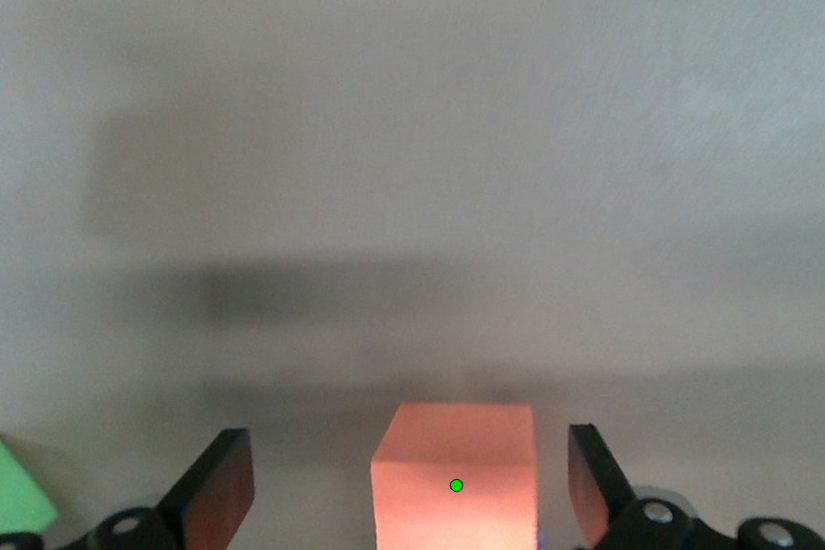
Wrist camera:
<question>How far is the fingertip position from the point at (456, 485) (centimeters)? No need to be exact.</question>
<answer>The point at (456, 485) is 5 cm away.</answer>
